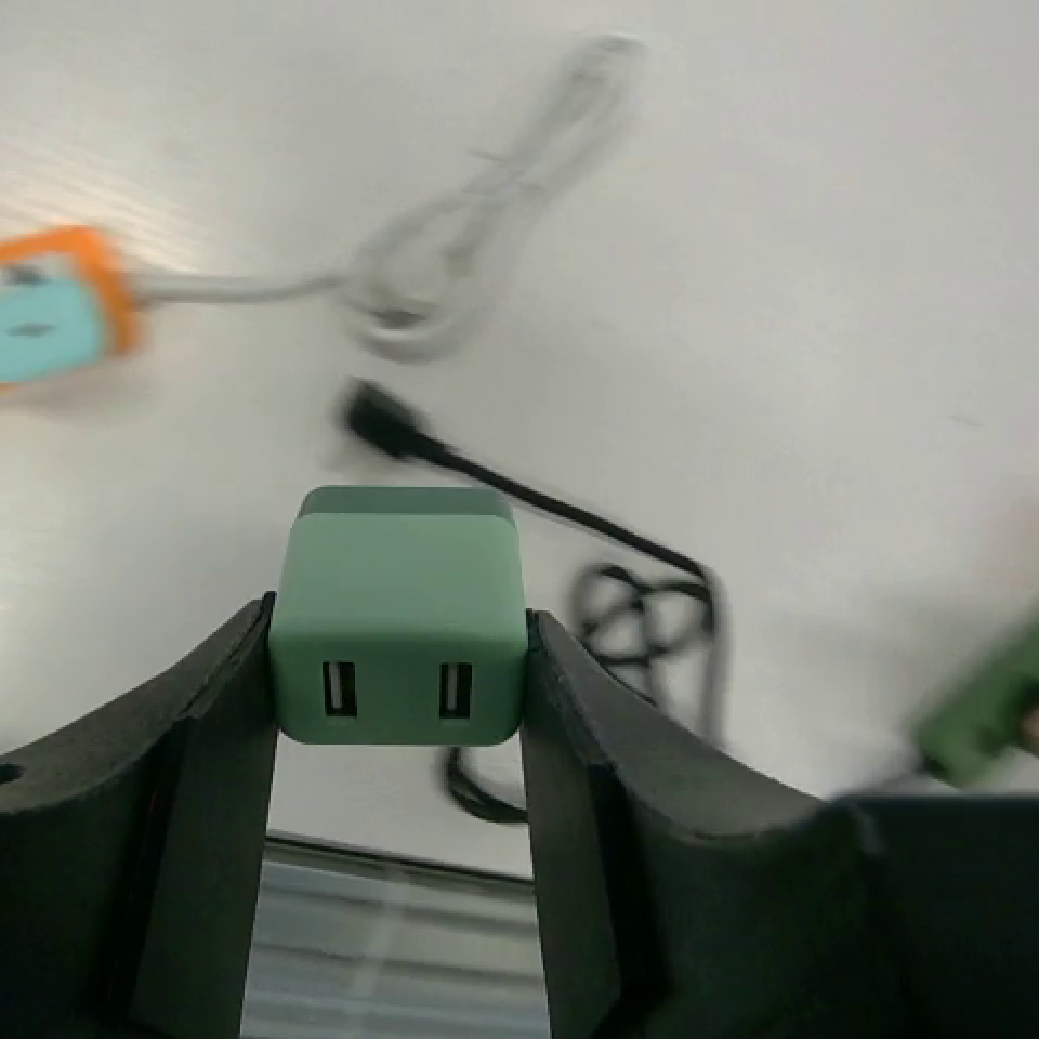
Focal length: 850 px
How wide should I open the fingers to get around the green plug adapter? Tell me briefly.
38 millimetres or so.
